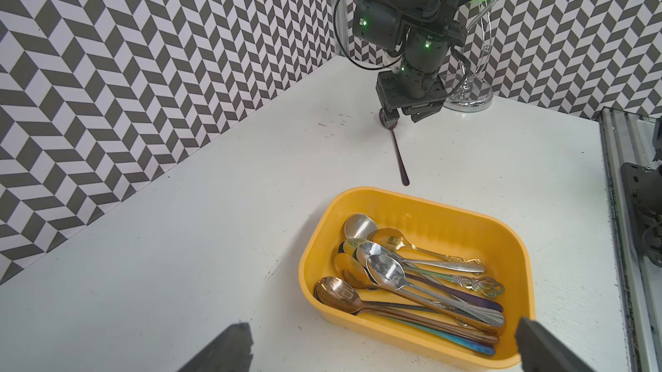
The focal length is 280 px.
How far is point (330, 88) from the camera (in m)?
0.692
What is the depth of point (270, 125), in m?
0.588
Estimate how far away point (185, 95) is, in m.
0.494
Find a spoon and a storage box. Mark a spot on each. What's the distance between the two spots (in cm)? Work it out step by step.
Spoon: at (402, 167), depth ≈ 49.1 cm
Storage box: at (446, 229), depth ≈ 37.1 cm
Difference across the image ≈ 8.7 cm
Depth difference = 49.1 − 37.1 = 12.0 cm
Distance = √(difference across the image² + depth difference²) = √(8.7² + 12.0²) = 14.8 cm
